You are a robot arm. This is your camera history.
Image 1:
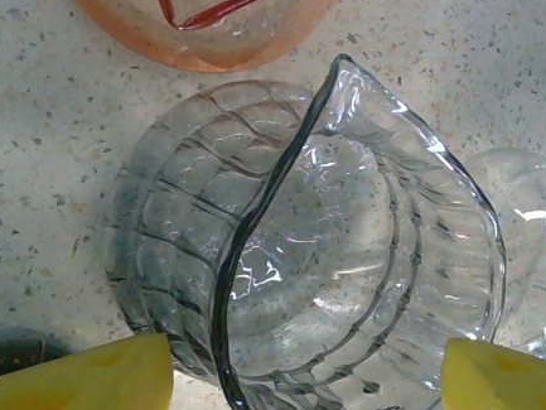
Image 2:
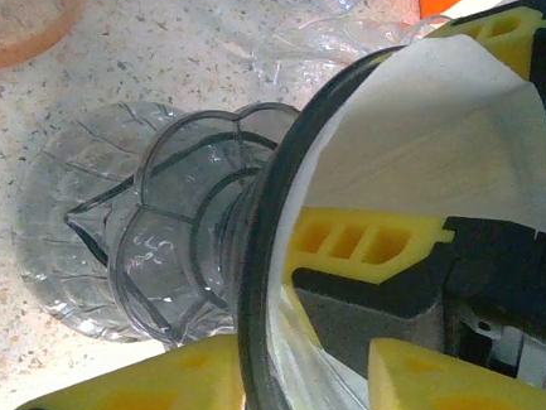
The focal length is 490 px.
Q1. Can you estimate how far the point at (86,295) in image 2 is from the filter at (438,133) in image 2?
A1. They're about 15.6 cm apart.

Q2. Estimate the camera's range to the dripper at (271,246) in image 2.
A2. Estimated at 8.4 cm.

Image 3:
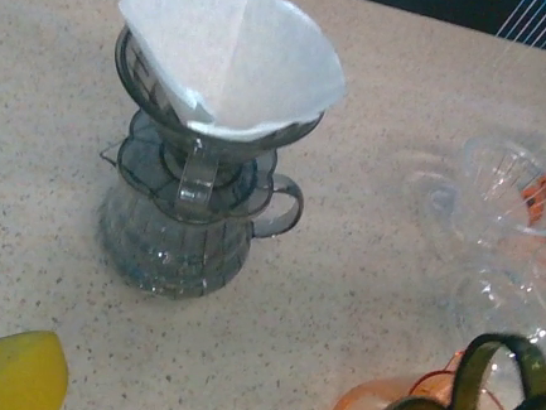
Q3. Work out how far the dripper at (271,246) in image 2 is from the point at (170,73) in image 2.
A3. Straight line: 19.5 cm.

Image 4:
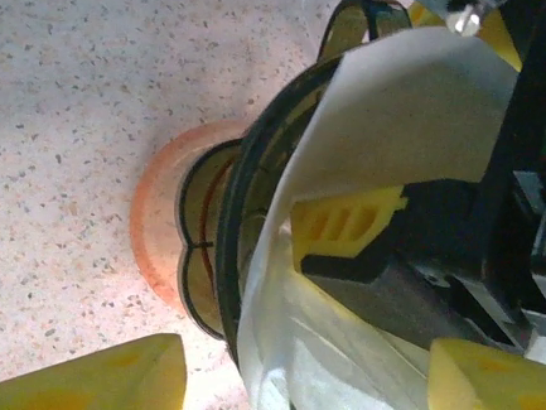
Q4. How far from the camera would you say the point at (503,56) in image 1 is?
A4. Its depth is about 23.1 cm.

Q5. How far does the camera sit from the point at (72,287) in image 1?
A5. Close to 17.8 cm.

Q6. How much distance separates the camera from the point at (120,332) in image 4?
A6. I'd estimate 25.1 cm.

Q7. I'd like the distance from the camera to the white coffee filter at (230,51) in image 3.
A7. I'd say 27.4 cm.

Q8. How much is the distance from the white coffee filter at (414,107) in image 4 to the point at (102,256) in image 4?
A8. Straight line: 18.4 cm.

